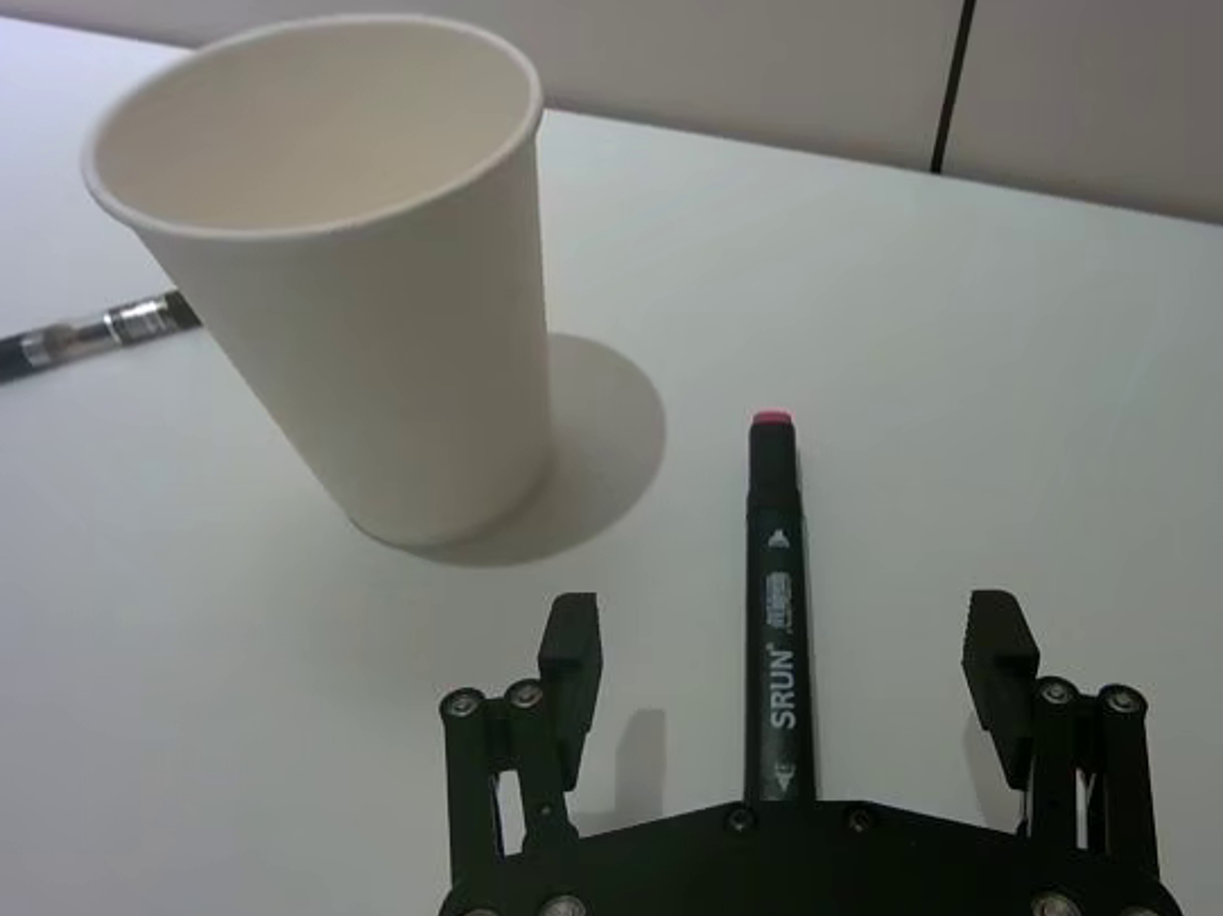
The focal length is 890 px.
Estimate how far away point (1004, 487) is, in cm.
26.1
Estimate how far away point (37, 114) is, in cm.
39.3
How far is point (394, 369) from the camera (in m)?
0.19
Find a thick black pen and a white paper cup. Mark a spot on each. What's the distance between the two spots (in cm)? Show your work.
Thick black pen: at (781, 695), depth ≈ 20.2 cm
White paper cup: at (324, 175), depth ≈ 22.6 cm
Offset in the image plane ≈ 17.0 cm
Depth offset = 22.6 - 20.2 = 2.4 cm
Distance = √(offset in the image plane² + depth offset²) = √(17.0² + 2.4²) = 17.2 cm
